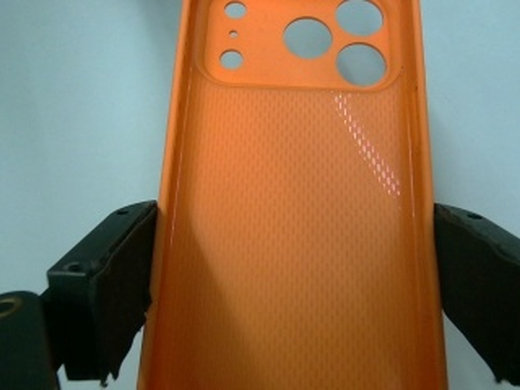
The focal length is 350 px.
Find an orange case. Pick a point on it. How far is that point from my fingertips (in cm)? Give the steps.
Where the fingertips would meet: at (284, 215), depth ≈ 11.2 cm
Orange case: at (296, 306), depth ≈ 8.3 cm
Forward = object depth − fingertip depth = 8.3 − 11.2 = -2.9 cm
Right of the fingertips ≈ 0.1 cm
Down from the fingertips ≈ 2.0 cm
Distance = √(forward² + right² + down²) = √((-2.9)² + 0.1² + 2.0²) = 3.5 cm
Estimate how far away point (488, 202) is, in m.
0.16
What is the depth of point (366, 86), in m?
0.10
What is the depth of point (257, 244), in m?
0.09
